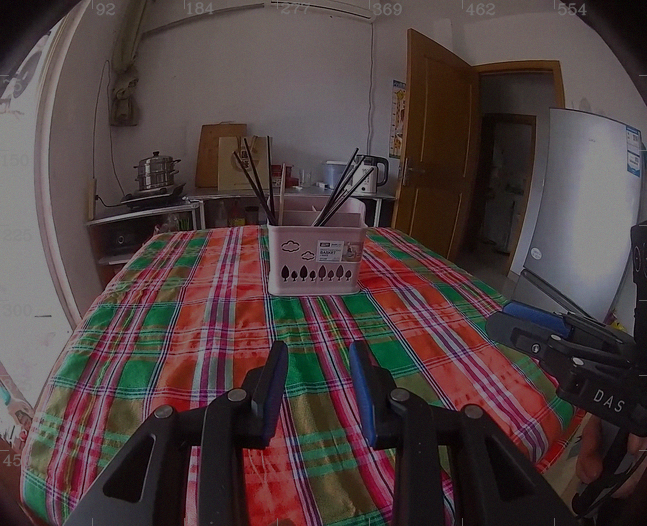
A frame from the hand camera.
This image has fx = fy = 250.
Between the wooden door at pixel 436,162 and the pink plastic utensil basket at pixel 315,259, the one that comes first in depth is the pink plastic utensil basket.
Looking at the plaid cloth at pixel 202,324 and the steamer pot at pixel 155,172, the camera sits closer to the plaid cloth.
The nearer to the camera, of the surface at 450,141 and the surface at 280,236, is the surface at 280,236.
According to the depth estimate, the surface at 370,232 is 71.4 cm from the camera.
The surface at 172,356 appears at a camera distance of 24.1 cm.
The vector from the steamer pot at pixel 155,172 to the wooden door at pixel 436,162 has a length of 175.7 cm.
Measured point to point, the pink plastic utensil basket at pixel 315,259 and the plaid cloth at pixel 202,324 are 18.6 cm apart.
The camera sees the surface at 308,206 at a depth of 41.6 cm.
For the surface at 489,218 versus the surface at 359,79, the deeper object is the surface at 489,218.
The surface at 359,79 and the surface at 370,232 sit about 151.7 cm from each other.
